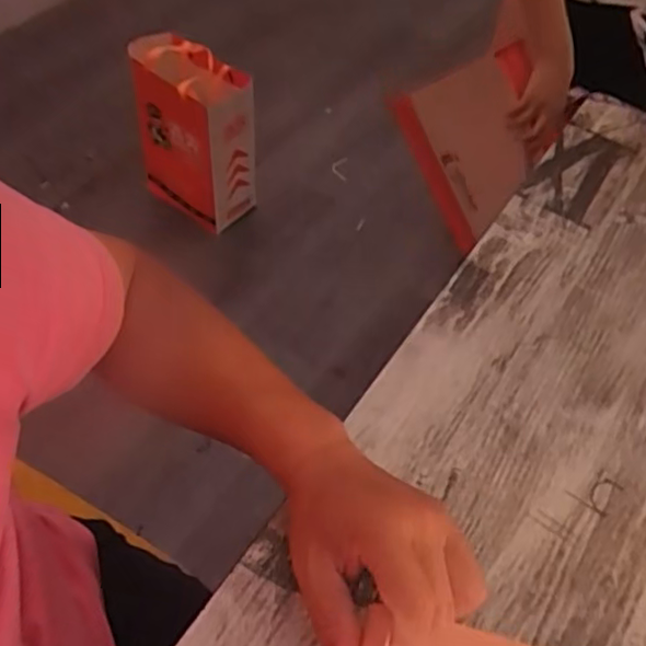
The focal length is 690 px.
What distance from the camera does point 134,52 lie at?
1359 mm

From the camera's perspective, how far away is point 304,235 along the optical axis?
1.732 metres

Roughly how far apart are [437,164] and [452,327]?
0.831 metres

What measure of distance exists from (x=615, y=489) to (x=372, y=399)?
189mm

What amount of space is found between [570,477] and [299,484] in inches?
8.74

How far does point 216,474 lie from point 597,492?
33.16 inches

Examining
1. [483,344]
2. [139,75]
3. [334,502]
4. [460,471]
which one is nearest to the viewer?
[334,502]

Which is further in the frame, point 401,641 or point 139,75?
point 139,75

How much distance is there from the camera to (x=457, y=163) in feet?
4.274

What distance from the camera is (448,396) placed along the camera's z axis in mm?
538

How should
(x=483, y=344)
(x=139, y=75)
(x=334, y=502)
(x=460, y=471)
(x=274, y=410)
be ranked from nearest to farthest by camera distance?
(x=334, y=502) → (x=274, y=410) → (x=460, y=471) → (x=483, y=344) → (x=139, y=75)

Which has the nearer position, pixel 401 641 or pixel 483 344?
pixel 401 641

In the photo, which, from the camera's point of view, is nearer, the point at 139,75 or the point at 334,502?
the point at 334,502

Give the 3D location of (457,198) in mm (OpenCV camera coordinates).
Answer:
(267, -247, 1370)

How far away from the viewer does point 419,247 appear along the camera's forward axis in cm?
156.7

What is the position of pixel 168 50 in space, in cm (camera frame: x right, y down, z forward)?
(-31.5, -55.3, 140.0)

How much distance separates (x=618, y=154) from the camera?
736 millimetres

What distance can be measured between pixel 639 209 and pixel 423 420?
348 mm

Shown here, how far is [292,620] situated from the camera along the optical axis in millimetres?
434

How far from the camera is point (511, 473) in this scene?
0.505m

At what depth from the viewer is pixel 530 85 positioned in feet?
3.581

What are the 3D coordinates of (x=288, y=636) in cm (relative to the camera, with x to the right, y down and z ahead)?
(-2.1, 19.5, 42.9)

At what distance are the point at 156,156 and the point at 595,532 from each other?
52.27 inches
